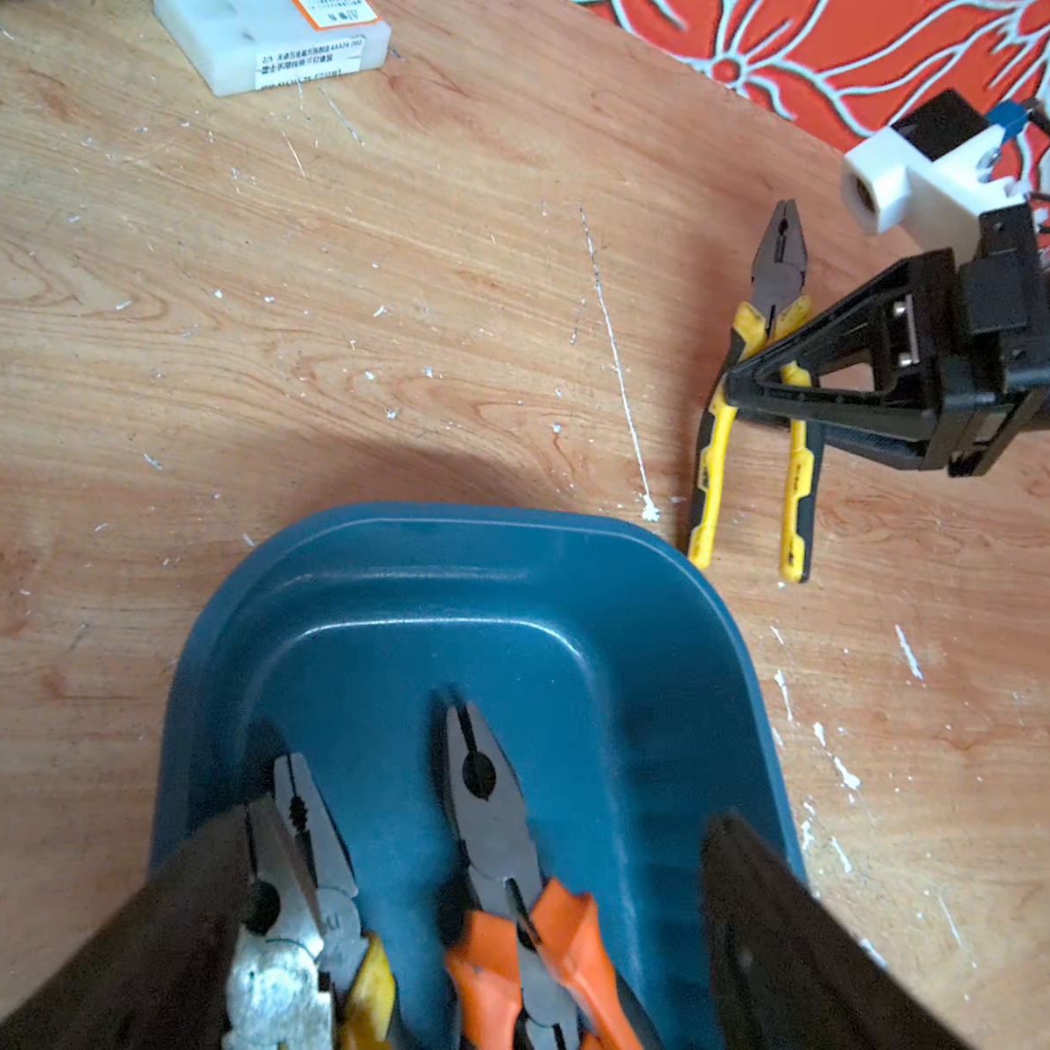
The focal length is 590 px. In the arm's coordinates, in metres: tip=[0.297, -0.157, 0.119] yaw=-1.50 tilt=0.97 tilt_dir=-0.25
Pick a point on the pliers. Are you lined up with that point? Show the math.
Pliers: pixel (774, 311)
Where the gripper would land if lowered vertically: (340, 823)
Error right in the picture ~ 0.187 m
Error up in the picture ~ 0.206 m
Picture right, in the arm's axes = (cos(yaw), sin(yaw)) = (cos(-1.50), sin(-1.50)) = (0.071, -0.997)
Picture up, in the arm's axes = (-sin(yaw), cos(yaw)) = (0.997, 0.071)
Move = error right * picture right + error up * picture up = 0.187 * (0.071, -0.997) + 0.206 * (0.997, 0.071) = (0.219, -0.172) m
New position = tip + move = (0.297, -0.157) + (0.219, -0.172) = (0.516, -0.329) m
Length of the move = sqrt(0.219**2 + (-0.172)**2) = 0.278 m
Lined up (within 0.02 m)? 0.278 >= 0.02, so no
